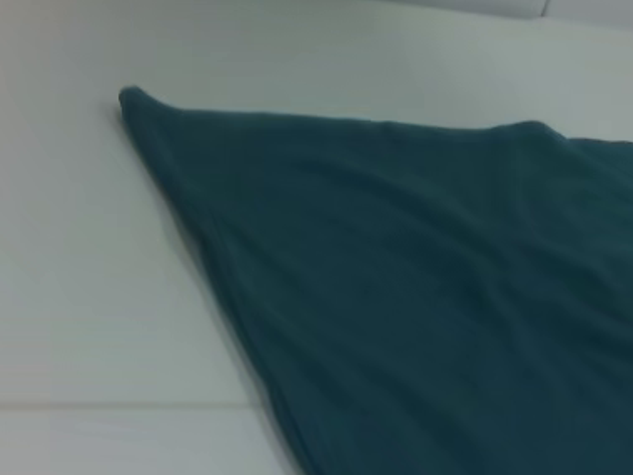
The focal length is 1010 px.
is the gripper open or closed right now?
can't tell, since no gripper fingers or jaws are visible in the photo.
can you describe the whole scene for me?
a dark teal piece of fabric lies spread over a pale, plain surface, with one corner pointing toward the upper left. it has a few soft wrinkles and runs out of view at the right and bottom. a thin seam or line crosses the pale surface at the lower left.
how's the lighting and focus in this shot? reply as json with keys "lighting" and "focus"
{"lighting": "dim", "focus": "soft, slightly blurry"}
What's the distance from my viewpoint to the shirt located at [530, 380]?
45.5cm.
